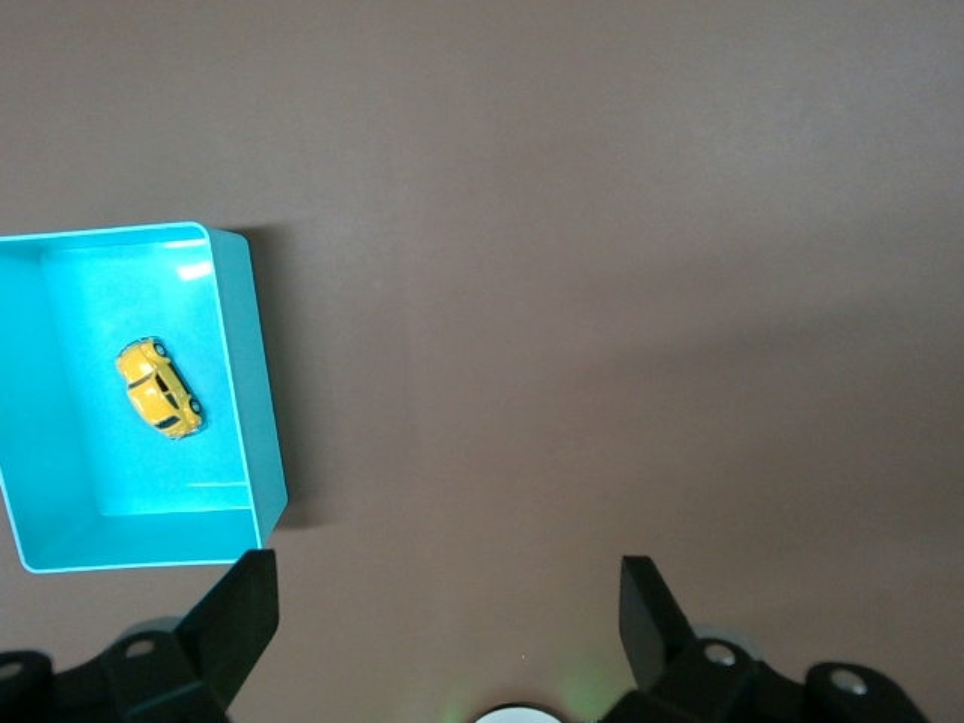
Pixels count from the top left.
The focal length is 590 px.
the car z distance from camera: 0.596 m
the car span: 0.108 m
